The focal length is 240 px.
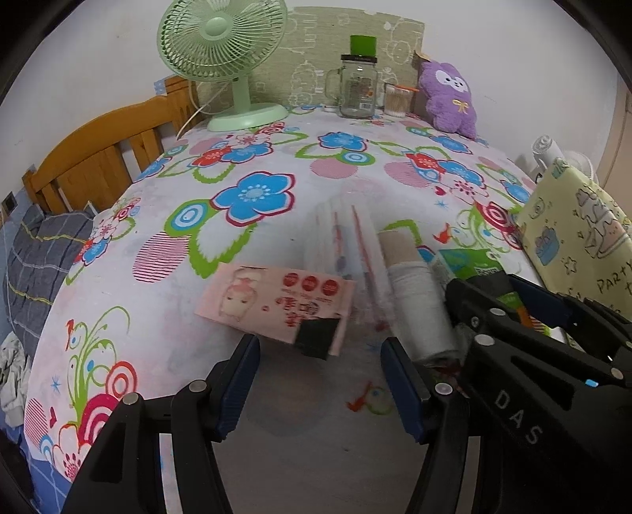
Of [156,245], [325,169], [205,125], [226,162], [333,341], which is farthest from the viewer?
[205,125]

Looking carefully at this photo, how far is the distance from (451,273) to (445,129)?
462 millimetres

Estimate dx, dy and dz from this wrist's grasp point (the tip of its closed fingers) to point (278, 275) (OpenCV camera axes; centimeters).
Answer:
(-2.2, -3.5, 0.1)

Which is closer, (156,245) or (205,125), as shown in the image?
(156,245)

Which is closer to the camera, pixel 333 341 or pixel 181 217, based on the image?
pixel 333 341

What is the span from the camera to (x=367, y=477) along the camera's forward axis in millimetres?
82

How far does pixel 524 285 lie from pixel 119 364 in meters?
0.259

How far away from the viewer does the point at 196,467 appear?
0.038 meters

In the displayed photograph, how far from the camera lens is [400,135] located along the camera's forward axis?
1.151 feet

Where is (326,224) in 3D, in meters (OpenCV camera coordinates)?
(0.005, -0.035, 0.163)

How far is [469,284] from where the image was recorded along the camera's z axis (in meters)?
0.109

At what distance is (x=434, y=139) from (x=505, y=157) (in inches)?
7.81

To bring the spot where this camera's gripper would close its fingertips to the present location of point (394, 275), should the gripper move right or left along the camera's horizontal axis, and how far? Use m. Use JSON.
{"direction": "right", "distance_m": 0.042}

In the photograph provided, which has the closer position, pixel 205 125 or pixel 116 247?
pixel 116 247

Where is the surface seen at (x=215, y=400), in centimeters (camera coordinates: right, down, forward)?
(-3.2, 3.9, 6.5)

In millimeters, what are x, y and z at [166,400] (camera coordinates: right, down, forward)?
(-51, 42, 62)

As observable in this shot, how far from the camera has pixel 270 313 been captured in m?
0.120

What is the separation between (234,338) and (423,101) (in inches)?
24.55

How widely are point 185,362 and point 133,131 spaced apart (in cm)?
69.1

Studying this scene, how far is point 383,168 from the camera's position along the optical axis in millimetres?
255

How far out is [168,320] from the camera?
0.133 m

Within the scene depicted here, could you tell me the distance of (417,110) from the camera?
482 millimetres

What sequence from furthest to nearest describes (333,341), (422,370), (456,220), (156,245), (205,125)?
(205,125), (456,220), (156,245), (333,341), (422,370)

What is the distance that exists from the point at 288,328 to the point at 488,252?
5.54 inches

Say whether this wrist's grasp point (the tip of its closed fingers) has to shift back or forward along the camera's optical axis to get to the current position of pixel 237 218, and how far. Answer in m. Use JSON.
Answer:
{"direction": "forward", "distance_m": 0.064}

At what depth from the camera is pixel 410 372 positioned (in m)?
0.080

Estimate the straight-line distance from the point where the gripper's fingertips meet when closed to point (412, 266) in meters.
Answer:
0.068
